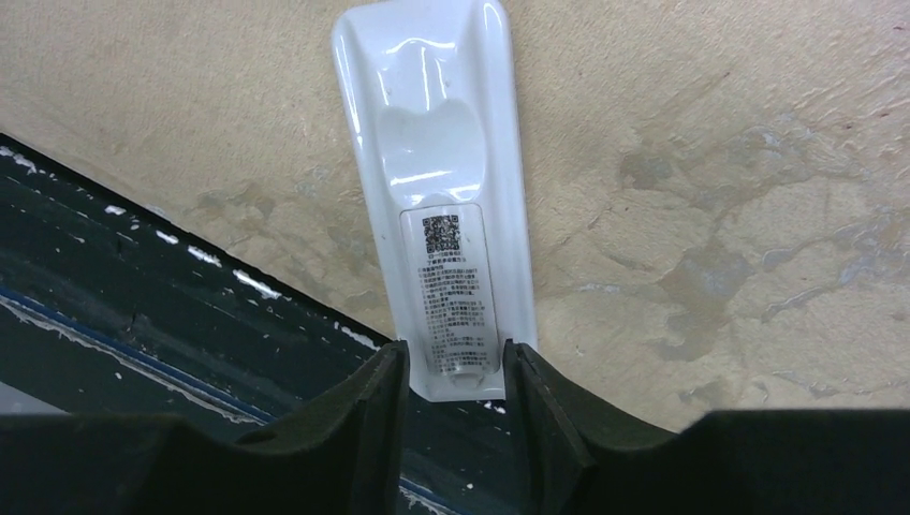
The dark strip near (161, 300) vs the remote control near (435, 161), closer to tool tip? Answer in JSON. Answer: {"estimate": "remote control"}
